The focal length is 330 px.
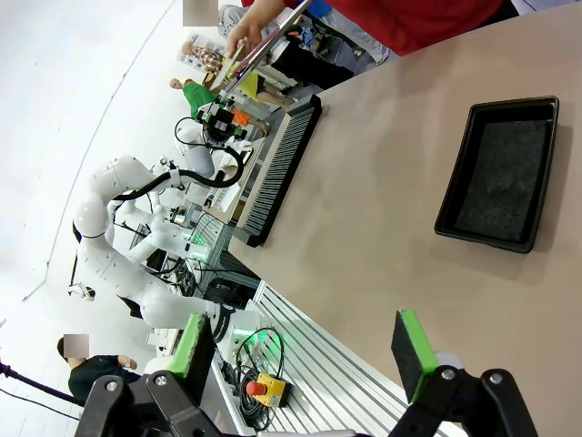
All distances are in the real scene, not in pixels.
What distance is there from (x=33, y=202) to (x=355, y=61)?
5189 millimetres

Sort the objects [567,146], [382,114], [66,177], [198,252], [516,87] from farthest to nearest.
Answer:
1. [66,177]
2. [198,252]
3. [382,114]
4. [516,87]
5. [567,146]

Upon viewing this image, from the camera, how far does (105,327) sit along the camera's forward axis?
4.38m

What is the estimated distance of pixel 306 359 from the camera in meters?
0.79

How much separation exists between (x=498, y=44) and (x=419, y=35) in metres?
0.28

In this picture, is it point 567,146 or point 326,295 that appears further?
point 326,295

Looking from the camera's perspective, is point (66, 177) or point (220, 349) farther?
point (66, 177)

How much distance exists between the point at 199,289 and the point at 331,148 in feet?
5.26

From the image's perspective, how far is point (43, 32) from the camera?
352.8cm

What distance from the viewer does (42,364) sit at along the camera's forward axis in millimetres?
2760

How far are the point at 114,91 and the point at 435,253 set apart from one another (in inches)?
212.80

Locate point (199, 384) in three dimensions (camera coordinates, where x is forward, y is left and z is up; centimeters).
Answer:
(11.2, 3.6, -6.1)

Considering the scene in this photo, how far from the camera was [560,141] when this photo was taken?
0.28 metres

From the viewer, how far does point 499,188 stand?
329mm

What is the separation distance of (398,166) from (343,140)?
240 millimetres

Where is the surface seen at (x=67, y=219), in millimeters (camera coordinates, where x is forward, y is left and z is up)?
(4493, 3685, 86)

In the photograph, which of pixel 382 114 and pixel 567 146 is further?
pixel 382 114

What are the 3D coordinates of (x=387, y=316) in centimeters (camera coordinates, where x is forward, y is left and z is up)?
(42.5, -13.1, -12.5)

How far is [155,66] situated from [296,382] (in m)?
5.25

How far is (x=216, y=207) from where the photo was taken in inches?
92.67

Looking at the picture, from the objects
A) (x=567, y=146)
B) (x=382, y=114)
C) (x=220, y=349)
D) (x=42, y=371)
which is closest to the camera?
(x=567, y=146)

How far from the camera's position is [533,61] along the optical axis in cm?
32.9

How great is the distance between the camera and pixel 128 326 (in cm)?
480.8
